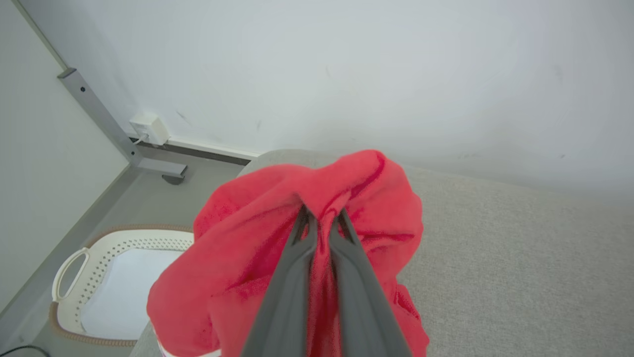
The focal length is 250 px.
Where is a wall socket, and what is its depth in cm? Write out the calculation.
Location: (146, 123)
Edges: (140, 114), (160, 145)
Size in the image = sqrt((160 - 140)^2 + (145 - 114)^2) = 37 px
Physical size ≈ 11.0 cm
Distance = focal length * physical size / size in the image = 250 * 11.0 / 37 = 74.3 cm
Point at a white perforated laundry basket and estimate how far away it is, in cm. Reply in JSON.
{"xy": [155, 237], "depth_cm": 55.0}
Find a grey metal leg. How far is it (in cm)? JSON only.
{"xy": [172, 170], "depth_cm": 74.6}
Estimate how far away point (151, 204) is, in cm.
73.6
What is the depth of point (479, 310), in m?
0.220
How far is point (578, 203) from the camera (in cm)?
30.6
